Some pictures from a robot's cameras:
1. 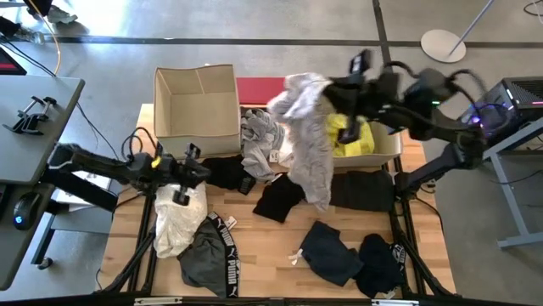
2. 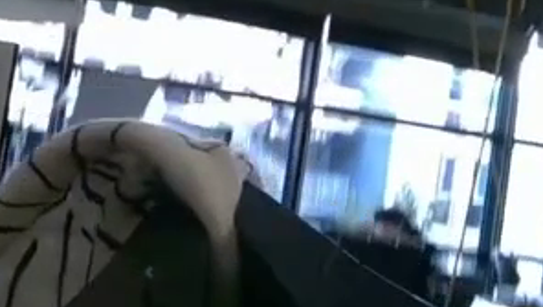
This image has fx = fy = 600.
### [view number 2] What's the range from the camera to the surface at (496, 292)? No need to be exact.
Around 374 cm.

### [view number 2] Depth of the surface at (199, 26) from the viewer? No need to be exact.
Around 309 cm.

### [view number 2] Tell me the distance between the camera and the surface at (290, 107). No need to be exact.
Around 329 cm.

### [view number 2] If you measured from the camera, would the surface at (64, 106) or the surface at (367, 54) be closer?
The surface at (64, 106).

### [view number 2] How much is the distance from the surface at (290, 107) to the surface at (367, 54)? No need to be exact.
Around 53 cm.

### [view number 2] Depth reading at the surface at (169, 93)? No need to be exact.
Around 307 cm.

